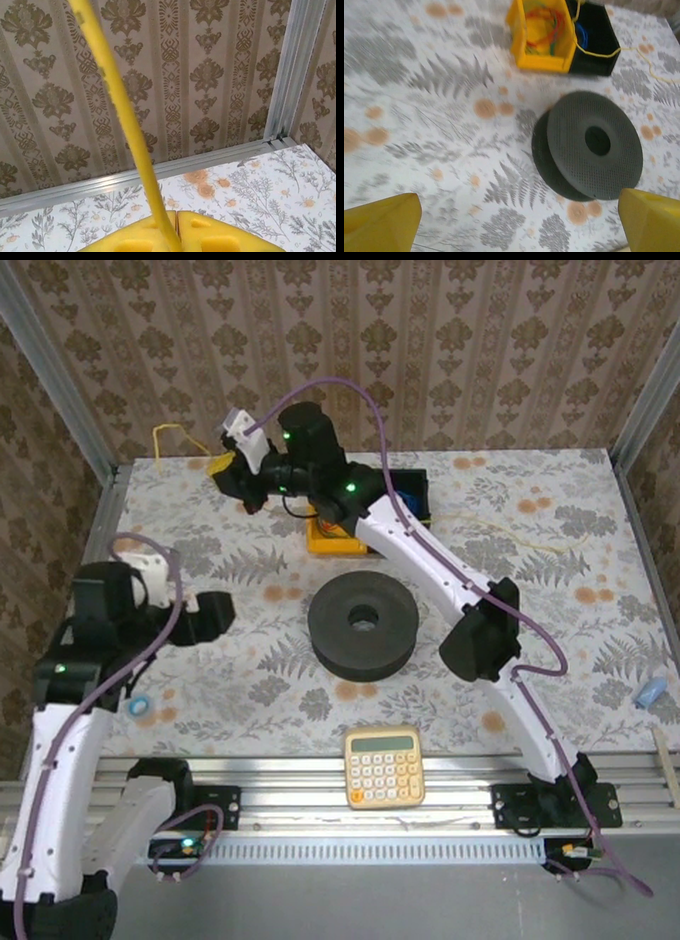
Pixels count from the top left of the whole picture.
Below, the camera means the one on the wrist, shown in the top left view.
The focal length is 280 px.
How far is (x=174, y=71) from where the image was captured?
0.512 m

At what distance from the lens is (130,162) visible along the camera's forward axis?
0.619 m

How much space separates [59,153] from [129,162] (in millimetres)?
146

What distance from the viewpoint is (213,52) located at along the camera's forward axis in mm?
507

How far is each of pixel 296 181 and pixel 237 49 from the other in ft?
0.885

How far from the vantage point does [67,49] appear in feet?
1.441

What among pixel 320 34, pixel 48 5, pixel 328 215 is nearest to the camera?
pixel 48 5

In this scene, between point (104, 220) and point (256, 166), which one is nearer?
point (104, 220)

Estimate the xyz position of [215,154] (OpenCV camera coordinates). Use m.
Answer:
(0.107, 0.063, 0.623)

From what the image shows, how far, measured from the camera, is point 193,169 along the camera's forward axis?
56.9cm

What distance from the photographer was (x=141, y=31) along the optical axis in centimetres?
45.1

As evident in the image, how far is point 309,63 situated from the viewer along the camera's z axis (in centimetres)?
53.1

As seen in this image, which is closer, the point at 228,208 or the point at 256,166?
the point at 228,208

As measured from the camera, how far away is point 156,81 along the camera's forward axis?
514 millimetres

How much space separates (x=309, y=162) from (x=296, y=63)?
200mm

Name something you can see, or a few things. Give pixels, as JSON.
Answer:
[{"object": "thin yellow cable", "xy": [121, 111]}]

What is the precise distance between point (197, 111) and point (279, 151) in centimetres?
19.0

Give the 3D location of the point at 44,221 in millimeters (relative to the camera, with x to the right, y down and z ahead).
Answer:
(-209, 162, 478)
